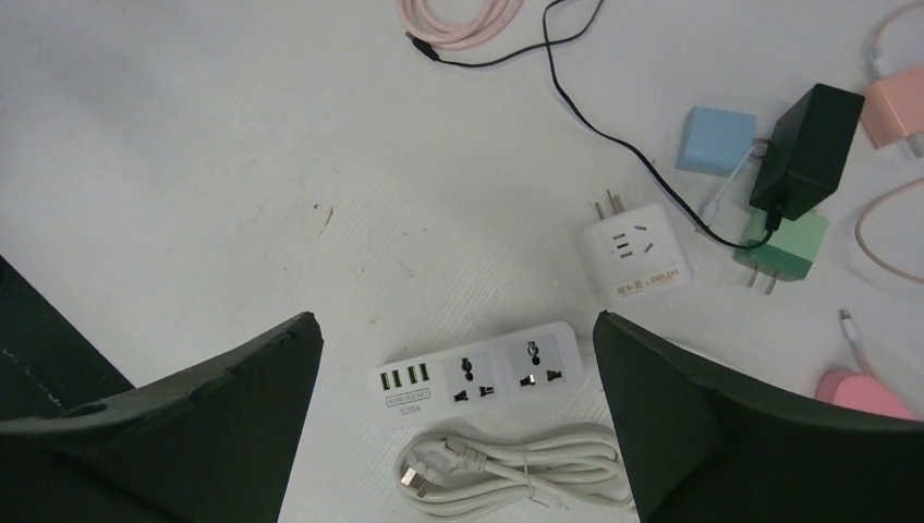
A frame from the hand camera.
A tool is carried from the black adapter straight over to the white socket strip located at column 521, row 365. Does it head left or right in the picture? Left
For a person facing the camera, which one is on their right, the black adapter or the white socket strip? The white socket strip
